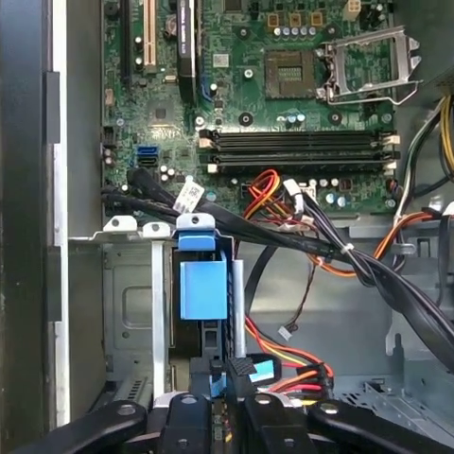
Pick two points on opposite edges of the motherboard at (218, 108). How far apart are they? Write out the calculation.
True span: about 24.2 cm
Edges: (104, 108), (392, 108)
Span in the image = 392 - 104 = 288 px
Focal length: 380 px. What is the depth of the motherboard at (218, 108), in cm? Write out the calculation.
Depth = focal length * true span / span in the image = 380 * 24.2 / 288 = 31.9 cm
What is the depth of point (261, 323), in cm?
32.5
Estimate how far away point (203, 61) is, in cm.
31.2
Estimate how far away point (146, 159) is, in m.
0.31
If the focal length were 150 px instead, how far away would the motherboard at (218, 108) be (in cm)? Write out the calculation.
Depth = focal length * true span / span in the image = 150 * 24.2 / 288 = 12.6 cm
